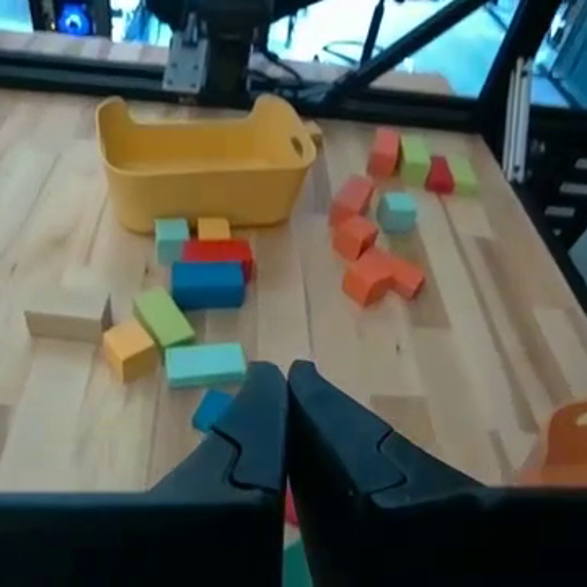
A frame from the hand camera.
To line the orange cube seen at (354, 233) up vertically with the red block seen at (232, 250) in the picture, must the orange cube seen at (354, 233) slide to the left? yes
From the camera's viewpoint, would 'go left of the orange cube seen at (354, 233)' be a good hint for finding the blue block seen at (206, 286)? yes
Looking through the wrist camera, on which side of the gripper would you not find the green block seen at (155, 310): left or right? right
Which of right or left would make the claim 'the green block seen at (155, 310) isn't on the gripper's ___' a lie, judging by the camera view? left
